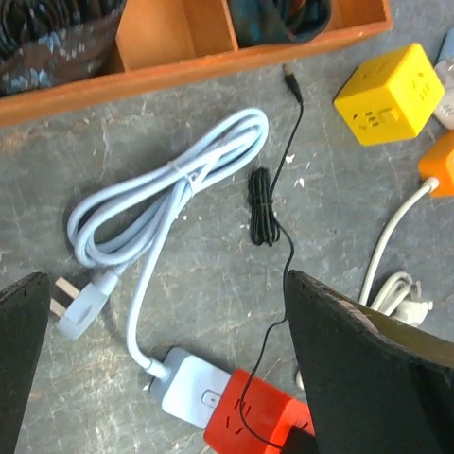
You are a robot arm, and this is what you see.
(1) In the camera's view, would moving the gripper a little to the right bring it sideways nearer to the yellow socket cube at pixel column 389, row 98?
Solution: Yes
(2) Viewing the camera frame through a mirror by mistake, on which side of the gripper would the yellow socket cube at pixel column 389, row 98 seem to be, right or left?
Solution: Left
